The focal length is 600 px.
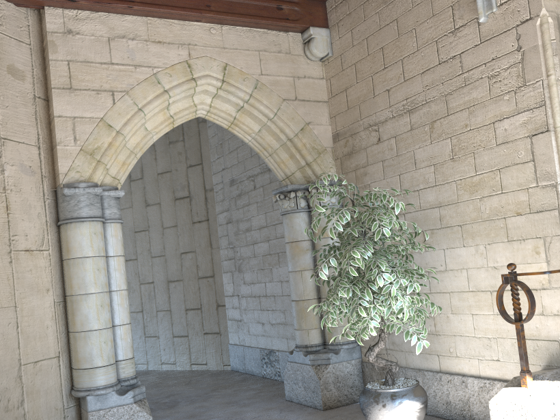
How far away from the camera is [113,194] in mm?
4092

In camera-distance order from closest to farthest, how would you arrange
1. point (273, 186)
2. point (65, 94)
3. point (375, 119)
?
point (65, 94)
point (375, 119)
point (273, 186)

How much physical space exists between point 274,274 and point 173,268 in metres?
1.99

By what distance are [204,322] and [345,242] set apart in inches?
152

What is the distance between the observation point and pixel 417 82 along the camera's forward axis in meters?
4.01

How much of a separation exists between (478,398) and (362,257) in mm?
1176

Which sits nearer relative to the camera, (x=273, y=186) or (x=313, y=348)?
(x=313, y=348)

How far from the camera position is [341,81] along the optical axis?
476 centimetres

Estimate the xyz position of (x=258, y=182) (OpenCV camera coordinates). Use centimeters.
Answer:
(-22, -28, 608)

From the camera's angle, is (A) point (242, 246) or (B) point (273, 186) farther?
(A) point (242, 246)

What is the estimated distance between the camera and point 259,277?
6.17 metres

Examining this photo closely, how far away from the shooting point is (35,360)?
360 centimetres

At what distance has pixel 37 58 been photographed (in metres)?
4.02

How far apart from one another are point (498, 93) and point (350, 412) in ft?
7.85

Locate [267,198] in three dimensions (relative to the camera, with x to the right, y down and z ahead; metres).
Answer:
(-0.12, -0.11, 5.93)

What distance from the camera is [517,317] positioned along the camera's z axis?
2.99 meters

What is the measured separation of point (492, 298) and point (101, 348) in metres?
2.40

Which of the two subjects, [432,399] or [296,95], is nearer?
[432,399]

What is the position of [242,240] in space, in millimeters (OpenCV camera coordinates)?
(-399, 330, 6467)

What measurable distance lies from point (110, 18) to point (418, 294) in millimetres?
2740

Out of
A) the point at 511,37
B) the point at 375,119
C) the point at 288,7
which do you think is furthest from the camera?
the point at 288,7

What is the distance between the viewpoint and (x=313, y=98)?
16.0ft

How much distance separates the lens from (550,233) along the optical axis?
125 inches
